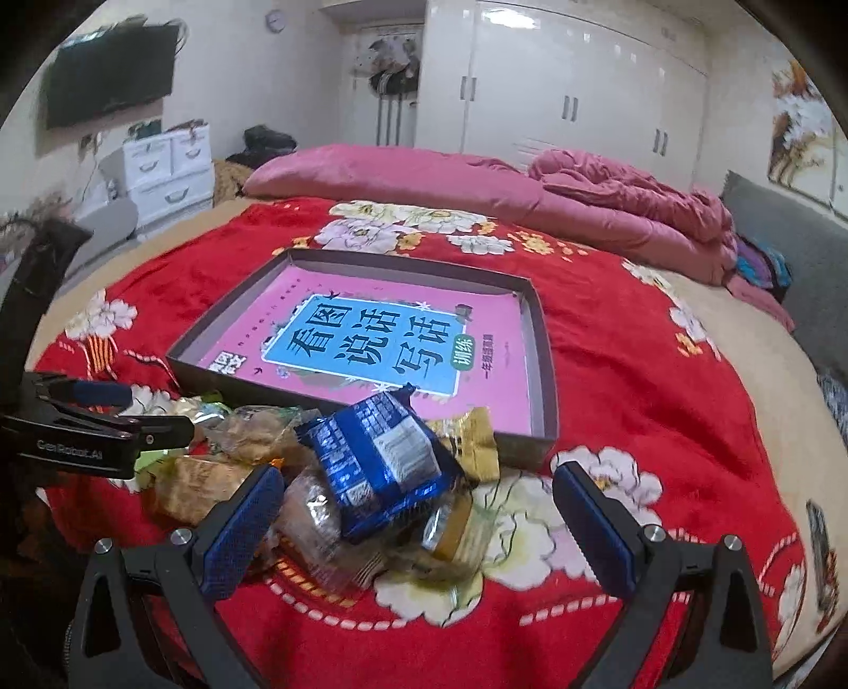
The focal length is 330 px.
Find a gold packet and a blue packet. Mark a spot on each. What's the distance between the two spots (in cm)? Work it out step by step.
Gold packet: at (469, 436), depth ≈ 16.8 cm
Blue packet: at (381, 458), depth ≈ 14.0 cm
Gap in the image plane ≈ 4.4 cm
Depth gap = 16.8 - 14.0 = 2.8 cm
Straight-line distance = sqrt(gap in the image plane^2 + depth gap^2) = sqrt(4.4^2 + 2.8^2) = 5.2 cm
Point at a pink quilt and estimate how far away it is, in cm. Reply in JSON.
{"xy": [490, 187], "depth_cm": 64.1}
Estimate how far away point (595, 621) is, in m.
0.114
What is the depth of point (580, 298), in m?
0.361
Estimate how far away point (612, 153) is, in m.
1.804
